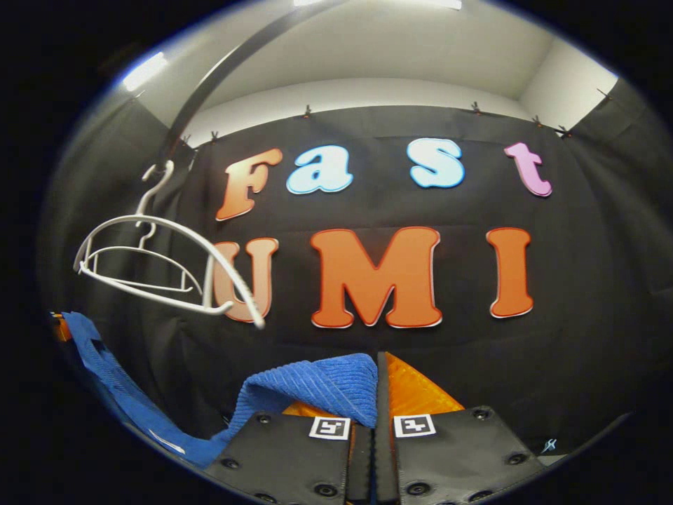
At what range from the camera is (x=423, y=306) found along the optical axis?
56.7cm

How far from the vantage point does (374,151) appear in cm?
75.0

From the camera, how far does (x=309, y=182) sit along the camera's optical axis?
2.534 ft

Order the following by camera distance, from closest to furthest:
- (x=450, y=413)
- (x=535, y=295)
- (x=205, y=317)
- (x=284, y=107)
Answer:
(x=450, y=413) → (x=535, y=295) → (x=205, y=317) → (x=284, y=107)

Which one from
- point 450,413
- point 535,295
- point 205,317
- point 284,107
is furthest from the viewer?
point 284,107

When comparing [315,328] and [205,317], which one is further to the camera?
[205,317]

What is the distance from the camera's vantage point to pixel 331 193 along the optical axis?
0.736m

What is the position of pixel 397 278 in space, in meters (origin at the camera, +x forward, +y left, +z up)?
(0.605, -0.170, -0.081)

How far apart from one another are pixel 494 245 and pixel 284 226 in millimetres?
682

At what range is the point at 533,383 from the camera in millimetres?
402

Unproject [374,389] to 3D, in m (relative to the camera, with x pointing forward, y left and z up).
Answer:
(0.087, -0.016, -0.073)

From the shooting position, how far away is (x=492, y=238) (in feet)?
1.844

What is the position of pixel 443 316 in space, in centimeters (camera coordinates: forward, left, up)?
(54.6, -29.2, -20.3)

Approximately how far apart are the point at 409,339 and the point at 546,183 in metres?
0.855

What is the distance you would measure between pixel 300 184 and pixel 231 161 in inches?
18.27

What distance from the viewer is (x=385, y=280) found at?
2.007 feet

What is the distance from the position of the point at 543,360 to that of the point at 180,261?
1.477 m

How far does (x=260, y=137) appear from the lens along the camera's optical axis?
93.0cm

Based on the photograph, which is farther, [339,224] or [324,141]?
[324,141]

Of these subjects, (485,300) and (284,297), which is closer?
(485,300)

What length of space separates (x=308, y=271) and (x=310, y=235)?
0.131 metres

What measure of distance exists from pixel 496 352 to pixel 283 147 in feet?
3.848

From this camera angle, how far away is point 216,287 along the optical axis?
783 millimetres
